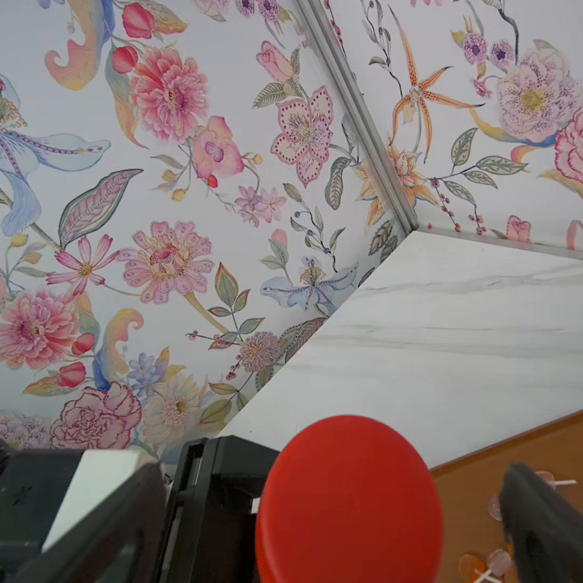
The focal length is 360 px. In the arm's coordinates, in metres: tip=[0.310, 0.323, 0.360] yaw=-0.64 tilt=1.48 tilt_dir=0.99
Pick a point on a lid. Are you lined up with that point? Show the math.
Lid: at (348, 512)
Where the gripper would land if lowered vertically: (385, 545)
Offset right in the picture ~ -0.010 m
Offset up in the picture ~ 0.009 m
Picture right, in the arm's axes = (cos(yaw), sin(yaw)) = (cos(-0.64), sin(-0.64)) = (0.802, -0.597)
Picture up, in the arm's axes = (-sin(yaw), cos(yaw)) = (0.597, 0.802)
Move = offset right * picture right + offset up * picture up = -0.010 * (0.802, -0.597) + 0.009 * (0.597, 0.802) = (-0.003, 0.013) m
New position = tip + move = (0.310, 0.323) + (-0.003, 0.013) = (0.307, 0.336) m
Distance to move = sqrt((-0.003)**2 + 0.013**2) = 0.013 m
Lined up (within 0.02 m)? 0.013 < 0.02, so yes
